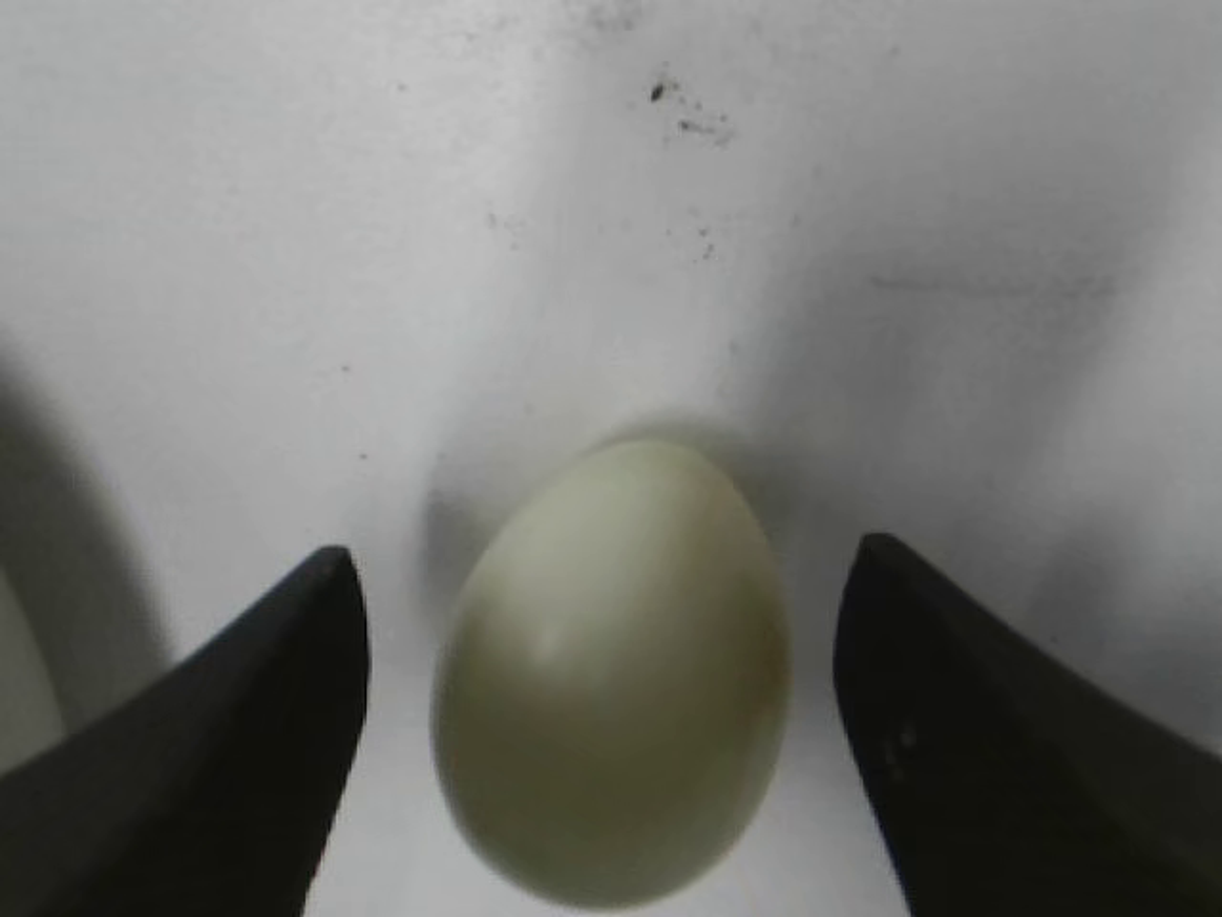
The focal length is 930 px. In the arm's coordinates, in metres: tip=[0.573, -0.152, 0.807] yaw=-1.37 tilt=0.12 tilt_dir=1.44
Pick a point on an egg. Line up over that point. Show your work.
Egg: pixel (611, 667)
Where the gripper would land: (606, 620)
Error right in the image ≈ 0.002 m
Error up in the image ≈ 0.004 m
Image right, in the arm's axes = (cos(yaw), sin(yaw)) = (cos(-1.37), sin(-1.37)) = (0.199, -0.980)
Image up, in the arm's axes = (-sin(yaw), cos(yaw)) = (0.980, 0.199)
Move = error right · image right + error up · image up = 0.002 · (0.199, -0.980) + 0.004 · (0.980, 0.199) = (0.004, -0.001) m
Goal = tip + move = (0.573, -0.152) + (0.004, -0.001) = (0.577, -0.153) m
Length of the move = √(0.004² + (-0.001)²) = 0.004 m
Lined up already (within 0.02 m)? 0.004 < 0.02, so yes
